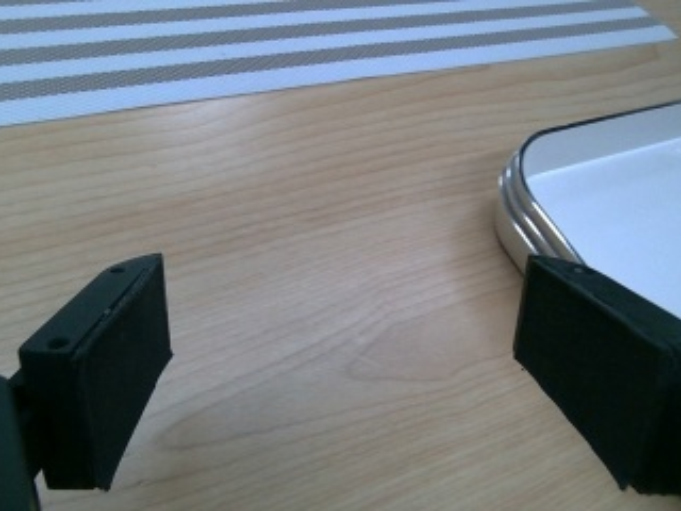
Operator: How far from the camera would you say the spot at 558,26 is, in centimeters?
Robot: 29.9 centimeters.
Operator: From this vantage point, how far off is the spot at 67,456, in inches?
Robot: 2.5 inches.
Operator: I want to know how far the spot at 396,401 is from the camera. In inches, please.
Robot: 5.8 inches.
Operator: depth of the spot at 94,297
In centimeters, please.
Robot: 7.4 centimeters.
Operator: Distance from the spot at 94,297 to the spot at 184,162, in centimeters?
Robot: 11.4 centimeters.
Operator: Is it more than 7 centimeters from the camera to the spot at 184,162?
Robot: Yes.
